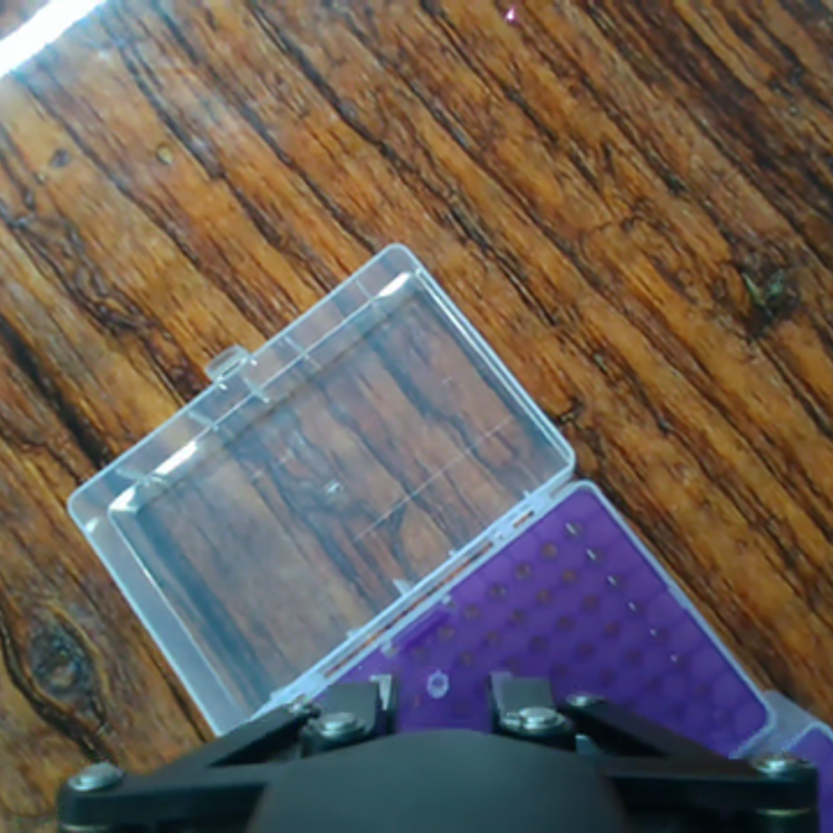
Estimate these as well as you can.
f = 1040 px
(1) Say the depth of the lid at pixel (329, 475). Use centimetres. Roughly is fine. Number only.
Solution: 33
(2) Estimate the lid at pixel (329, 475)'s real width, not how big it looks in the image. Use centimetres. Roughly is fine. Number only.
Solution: 9
